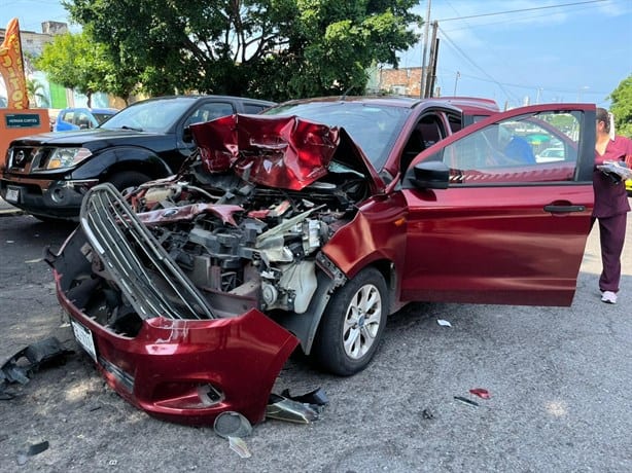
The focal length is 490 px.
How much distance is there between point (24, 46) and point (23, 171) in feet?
165

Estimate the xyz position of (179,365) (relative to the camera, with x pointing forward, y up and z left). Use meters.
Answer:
(2.25, -0.59, 0.62)

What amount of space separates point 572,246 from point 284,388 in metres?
2.23

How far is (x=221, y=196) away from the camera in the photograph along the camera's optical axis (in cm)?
335

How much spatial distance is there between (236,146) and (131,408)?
72.0 inches

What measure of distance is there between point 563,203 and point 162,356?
9.24ft

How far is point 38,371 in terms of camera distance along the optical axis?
3.02 meters

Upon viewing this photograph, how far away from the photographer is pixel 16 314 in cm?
387

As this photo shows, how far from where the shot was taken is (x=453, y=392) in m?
3.09

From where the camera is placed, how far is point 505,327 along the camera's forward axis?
13.7ft

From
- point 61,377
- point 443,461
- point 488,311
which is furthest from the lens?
point 488,311

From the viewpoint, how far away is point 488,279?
11.6 feet

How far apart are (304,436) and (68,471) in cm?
111

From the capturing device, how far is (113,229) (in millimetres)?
2719

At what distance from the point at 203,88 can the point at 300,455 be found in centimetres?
1509

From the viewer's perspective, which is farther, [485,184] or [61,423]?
[485,184]

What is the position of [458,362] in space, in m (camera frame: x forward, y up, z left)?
(3.50, -0.89, -1.01)

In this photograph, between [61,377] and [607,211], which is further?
[607,211]

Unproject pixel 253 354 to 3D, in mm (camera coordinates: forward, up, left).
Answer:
(2338, -557, 294)

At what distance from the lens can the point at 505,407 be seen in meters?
2.96

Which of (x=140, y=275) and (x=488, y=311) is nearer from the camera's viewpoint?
(x=140, y=275)

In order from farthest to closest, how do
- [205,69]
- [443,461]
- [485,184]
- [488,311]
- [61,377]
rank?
1. [205,69]
2. [488,311]
3. [485,184]
4. [61,377]
5. [443,461]

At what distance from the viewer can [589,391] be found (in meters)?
3.21
